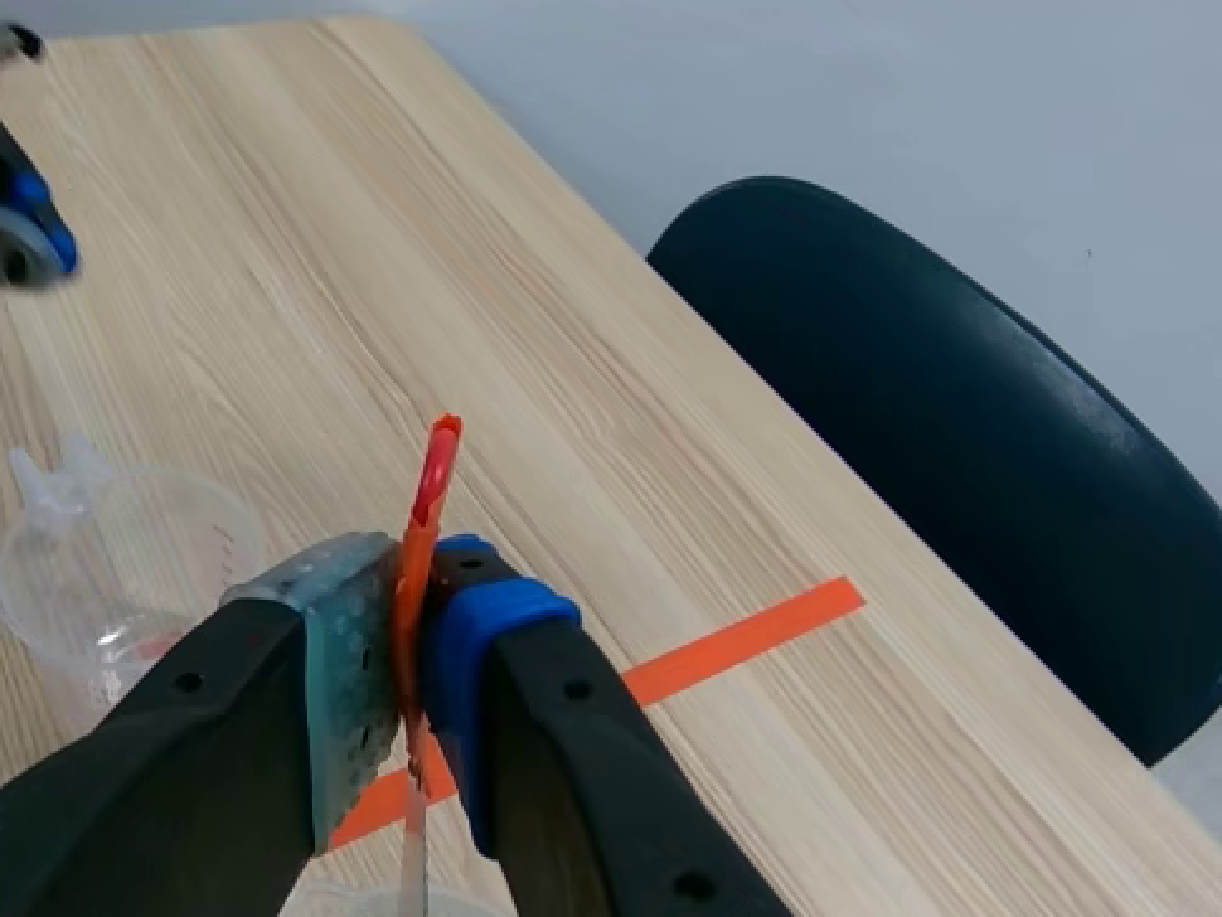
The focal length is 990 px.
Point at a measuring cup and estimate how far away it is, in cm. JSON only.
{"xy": [117, 570], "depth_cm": 43.3}
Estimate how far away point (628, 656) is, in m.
0.462
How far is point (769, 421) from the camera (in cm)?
58.4
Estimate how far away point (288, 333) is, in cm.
57.1
